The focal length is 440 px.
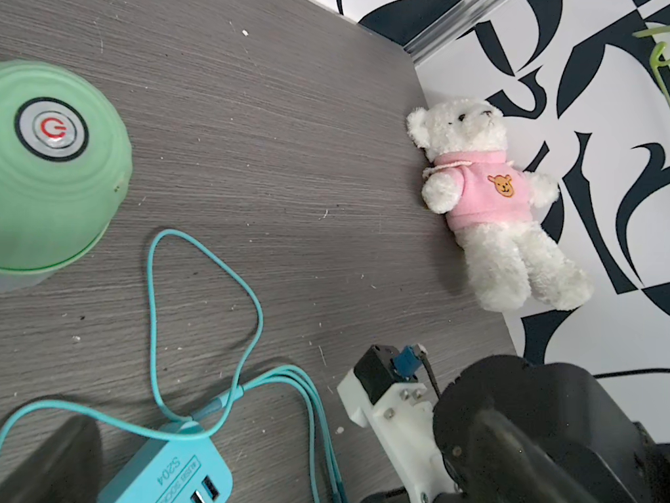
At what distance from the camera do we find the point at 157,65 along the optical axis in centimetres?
36.3

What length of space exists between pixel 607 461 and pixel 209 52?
41.5cm

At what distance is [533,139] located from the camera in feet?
2.385

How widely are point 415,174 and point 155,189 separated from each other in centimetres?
42.3

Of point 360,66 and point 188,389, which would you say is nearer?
point 188,389

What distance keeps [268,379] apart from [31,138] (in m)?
0.239

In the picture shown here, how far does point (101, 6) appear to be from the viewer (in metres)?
0.336

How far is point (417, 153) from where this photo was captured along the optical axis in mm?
685

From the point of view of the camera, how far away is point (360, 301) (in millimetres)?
470

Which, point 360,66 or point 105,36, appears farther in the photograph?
point 360,66

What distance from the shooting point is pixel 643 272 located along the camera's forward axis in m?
0.648

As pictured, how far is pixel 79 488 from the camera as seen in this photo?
3.59 inches

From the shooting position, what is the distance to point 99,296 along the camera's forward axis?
0.902ft

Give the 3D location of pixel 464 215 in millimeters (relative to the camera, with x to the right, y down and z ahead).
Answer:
(170, -51, 623)

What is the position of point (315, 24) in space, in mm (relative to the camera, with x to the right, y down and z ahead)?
(-27, -300, 589)

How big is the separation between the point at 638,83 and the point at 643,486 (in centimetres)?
61.3

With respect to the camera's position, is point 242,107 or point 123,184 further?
point 242,107

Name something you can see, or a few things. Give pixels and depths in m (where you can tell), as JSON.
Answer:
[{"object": "teal charging cable", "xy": [153, 289]}, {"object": "blue power strip", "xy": [159, 501], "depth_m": 0.245}]
